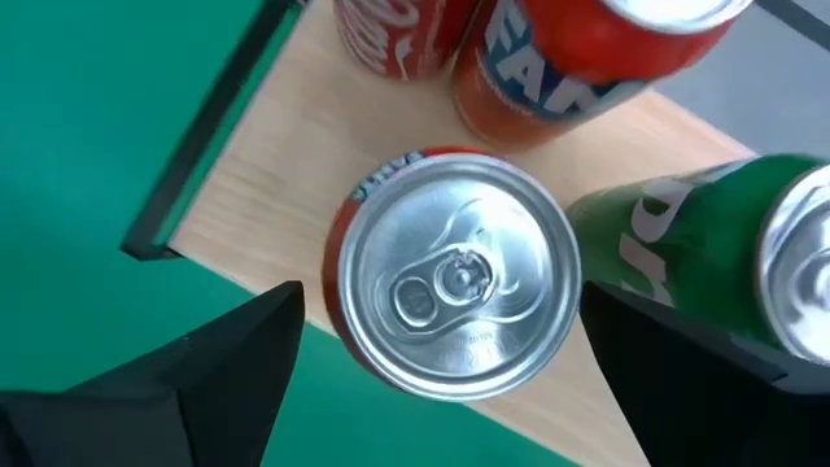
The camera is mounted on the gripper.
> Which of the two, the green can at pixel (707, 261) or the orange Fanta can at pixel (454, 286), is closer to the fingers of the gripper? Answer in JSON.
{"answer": "orange Fanta can"}
